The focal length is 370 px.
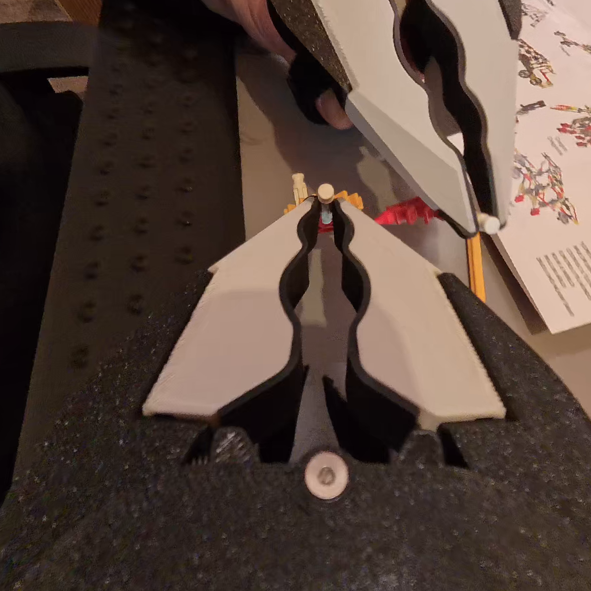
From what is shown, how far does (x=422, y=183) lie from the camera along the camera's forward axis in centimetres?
12.0

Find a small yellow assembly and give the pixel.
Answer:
(349, 198)

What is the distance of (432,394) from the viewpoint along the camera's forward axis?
6.7cm

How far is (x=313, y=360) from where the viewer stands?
0.188 meters

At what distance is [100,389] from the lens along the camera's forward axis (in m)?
0.073

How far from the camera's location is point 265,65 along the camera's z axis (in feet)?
0.841

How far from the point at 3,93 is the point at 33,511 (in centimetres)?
32.1

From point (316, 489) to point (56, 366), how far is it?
172 mm

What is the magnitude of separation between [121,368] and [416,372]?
5.6 cm

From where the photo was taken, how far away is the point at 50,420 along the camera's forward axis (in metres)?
0.180

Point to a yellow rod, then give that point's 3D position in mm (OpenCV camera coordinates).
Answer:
(474, 264), at (94, -17, 182)

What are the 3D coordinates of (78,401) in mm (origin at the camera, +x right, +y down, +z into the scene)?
(-37, 17, 72)

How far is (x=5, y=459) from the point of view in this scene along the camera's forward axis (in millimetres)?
261

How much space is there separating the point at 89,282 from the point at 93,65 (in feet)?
0.548

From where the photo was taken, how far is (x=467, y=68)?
0.112 metres

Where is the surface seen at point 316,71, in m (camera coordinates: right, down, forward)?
(0.009, -0.088, 0.131)
